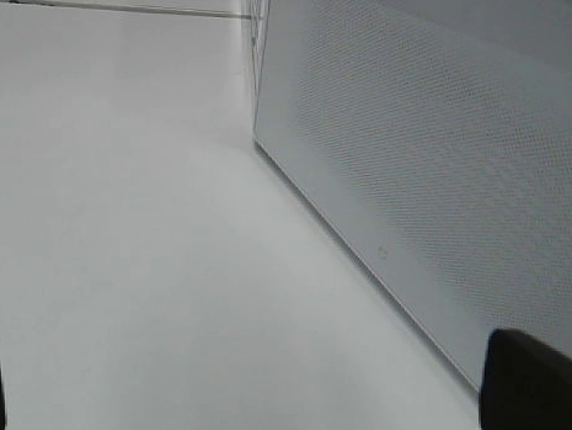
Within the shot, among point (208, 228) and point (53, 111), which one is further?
point (53, 111)

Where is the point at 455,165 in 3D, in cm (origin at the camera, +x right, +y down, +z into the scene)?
(9.8, -2.8, 36.0)

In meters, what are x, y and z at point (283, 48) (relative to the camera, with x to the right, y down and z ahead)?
(-0.002, -0.132, 0.484)

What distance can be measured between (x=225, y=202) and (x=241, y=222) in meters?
0.027

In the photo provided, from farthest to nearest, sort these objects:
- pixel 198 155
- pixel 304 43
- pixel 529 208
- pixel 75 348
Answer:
1. pixel 198 155
2. pixel 304 43
3. pixel 75 348
4. pixel 529 208

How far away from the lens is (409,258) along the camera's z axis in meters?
0.428

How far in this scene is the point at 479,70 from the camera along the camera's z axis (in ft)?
1.067

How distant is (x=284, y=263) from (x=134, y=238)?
0.121 metres

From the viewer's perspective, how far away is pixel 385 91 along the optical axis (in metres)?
0.393

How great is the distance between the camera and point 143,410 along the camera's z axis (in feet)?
1.230

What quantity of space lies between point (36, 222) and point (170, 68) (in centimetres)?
25.1

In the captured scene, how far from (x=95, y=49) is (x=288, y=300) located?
391 millimetres

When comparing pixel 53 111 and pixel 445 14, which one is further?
pixel 53 111

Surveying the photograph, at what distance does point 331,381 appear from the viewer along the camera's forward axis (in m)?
0.404

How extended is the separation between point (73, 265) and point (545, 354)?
15.73 inches

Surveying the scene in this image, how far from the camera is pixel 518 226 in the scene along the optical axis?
13.17 inches

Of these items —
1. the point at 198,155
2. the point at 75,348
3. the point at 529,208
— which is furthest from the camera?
the point at 198,155

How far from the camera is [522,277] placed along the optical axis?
343 millimetres

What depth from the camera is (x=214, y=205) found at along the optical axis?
511 mm

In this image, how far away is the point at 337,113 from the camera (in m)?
0.449

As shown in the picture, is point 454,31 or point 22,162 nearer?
point 454,31

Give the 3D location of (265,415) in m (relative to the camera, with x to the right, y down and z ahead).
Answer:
(-0.013, 0.126, 0.382)

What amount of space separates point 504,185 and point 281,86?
0.228 m
